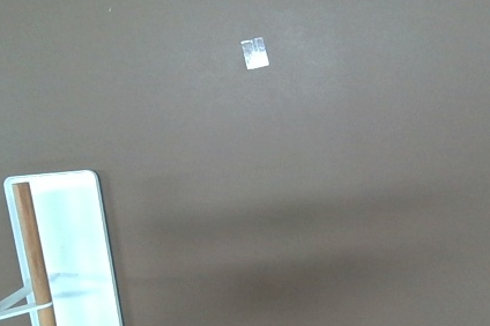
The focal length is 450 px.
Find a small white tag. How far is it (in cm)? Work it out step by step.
Pixel: (253, 47)
Endpoints: (252, 41), (258, 68)
Size in the image = sqrt((258 - 252)^2 + (68 - 41)^2) = 28 px
Real size: about 2.9 cm
Depth = focal length * real size / size in the image = 450 * 2.9 / 28 = 46.6 cm
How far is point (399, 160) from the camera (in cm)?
50.2
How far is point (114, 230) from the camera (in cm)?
51.9
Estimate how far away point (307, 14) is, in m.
0.475
